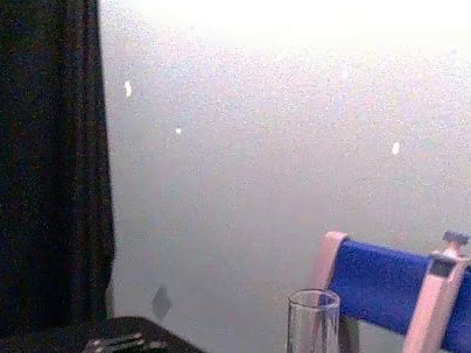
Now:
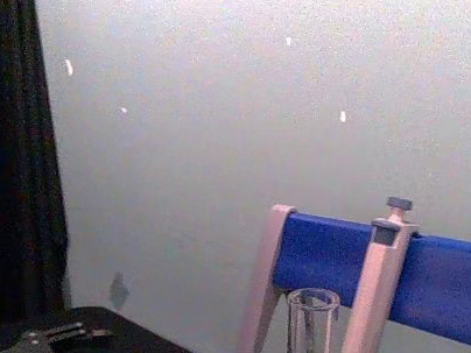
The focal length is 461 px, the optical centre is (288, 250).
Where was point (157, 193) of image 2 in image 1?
[207, 211]
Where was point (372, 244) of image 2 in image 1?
[428, 275]
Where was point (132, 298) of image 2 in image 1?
[174, 310]
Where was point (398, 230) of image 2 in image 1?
[453, 263]
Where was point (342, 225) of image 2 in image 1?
[396, 255]
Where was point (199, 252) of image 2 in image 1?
[246, 269]
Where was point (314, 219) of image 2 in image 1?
[367, 247]
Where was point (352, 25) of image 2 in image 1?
[408, 63]
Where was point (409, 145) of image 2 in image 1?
[460, 179]
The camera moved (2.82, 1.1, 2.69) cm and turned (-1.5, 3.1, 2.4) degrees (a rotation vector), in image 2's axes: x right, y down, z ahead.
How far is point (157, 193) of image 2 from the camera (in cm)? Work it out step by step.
Match in image 1: (207, 211)
Lens distortion: small
With the camera's turn undone = (207, 211) rotated by (1.5, -3.1, -2.4) degrees = (179, 202)
Parallax in x = 179 - 157 = 22 px
Pixels from centre = 179 - 288 = -109 px
Depth = (focal length * move right - pixels from centre * move ahead) / parallax = (461 * 2.82 - (-109) * 2.69) / 22 = (1300.02 - (-293.21)) / 22 = 1593.23 / 22 = 72.4 cm
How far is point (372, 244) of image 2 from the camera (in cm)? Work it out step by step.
Match in image 1: (428, 275)
Lens distortion: small
With the camera's turn undone = (428, 275) rotated by (1.5, -3.1, -2.4) degrees = (402, 257)
Parallax in x = 402 - 372 = 30 px
Pixels from centre = 402 - 288 = 114 px
Depth = (focal length * move right - pixels from centre * move ahead) / parallax = (461 * 2.82 - 114 * 2.69) / 30 = (1300.02 - 306.66) / 30 = 993.36 / 30 = 33.1 cm
